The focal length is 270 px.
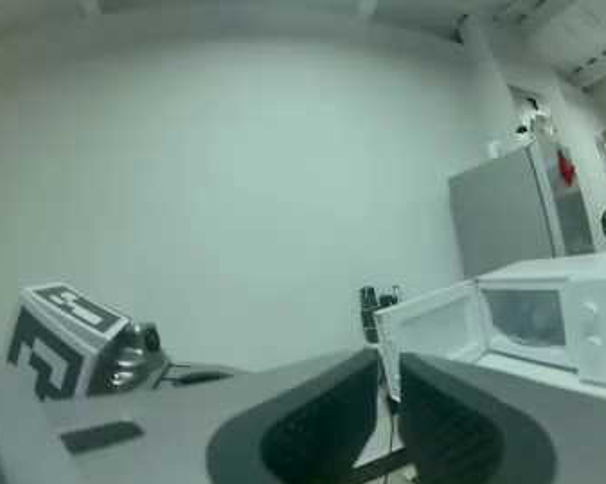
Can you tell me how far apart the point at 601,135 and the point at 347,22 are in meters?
2.843

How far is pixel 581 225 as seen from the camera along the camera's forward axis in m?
0.802

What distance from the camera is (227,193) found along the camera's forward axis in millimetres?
1212

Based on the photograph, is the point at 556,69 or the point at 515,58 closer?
the point at 515,58

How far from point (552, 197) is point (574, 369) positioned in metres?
0.662

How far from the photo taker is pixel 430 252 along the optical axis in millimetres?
1279

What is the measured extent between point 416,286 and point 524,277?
72.7 centimetres

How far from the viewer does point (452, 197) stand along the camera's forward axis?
1231mm

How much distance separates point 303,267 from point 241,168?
51.3 cm

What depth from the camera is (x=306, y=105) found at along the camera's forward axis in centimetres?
129.9

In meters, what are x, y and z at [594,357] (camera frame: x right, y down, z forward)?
(0.570, 0.269, 0.335)

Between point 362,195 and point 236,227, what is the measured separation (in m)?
0.589

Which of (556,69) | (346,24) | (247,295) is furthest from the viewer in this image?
(556,69)

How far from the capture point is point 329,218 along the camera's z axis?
1.244 meters

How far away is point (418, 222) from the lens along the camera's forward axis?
1290 millimetres

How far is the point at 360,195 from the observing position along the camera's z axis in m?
1.273

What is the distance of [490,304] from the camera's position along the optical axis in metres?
0.704

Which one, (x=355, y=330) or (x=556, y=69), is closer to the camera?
(x=355, y=330)

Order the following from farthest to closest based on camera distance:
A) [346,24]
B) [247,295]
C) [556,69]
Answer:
1. [556,69]
2. [346,24]
3. [247,295]

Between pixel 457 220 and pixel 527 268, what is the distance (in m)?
0.666

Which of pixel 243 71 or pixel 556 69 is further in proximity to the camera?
pixel 556 69

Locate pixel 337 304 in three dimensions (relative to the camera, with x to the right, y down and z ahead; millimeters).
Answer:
(143, 280, 1203)

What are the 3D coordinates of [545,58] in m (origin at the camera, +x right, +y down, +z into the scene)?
(1.991, -1.620, 1.405)
